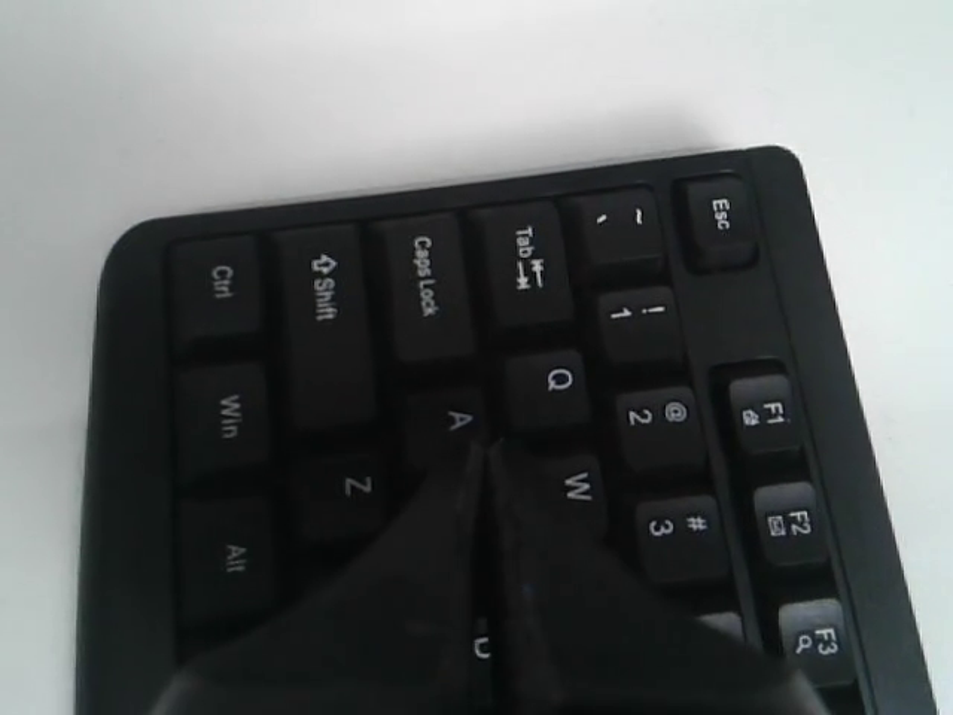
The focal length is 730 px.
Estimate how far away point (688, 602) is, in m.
0.124
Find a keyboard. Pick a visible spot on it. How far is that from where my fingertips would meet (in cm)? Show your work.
Where the fingertips would meet: at (484, 534), depth ~ 12.0 cm
Keyboard: at (344, 313), depth ~ 13.4 cm
Ahead = object depth - fingertip depth = 13.4 - 12.0 = 1.4 cm
Right of the fingertips ~ -2.5 cm
Down from the fingertips ~ -3.6 cm
Total distance = sqrt(ahead**2 + right**2 + down**2) = sqrt(1.4**2 + (-2.5)**2 + (-3.6)**2) = 4.6 cm
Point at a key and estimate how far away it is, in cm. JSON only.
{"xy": [457, 422], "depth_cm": 13.0}
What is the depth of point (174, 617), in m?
0.125
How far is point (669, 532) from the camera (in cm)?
12.6
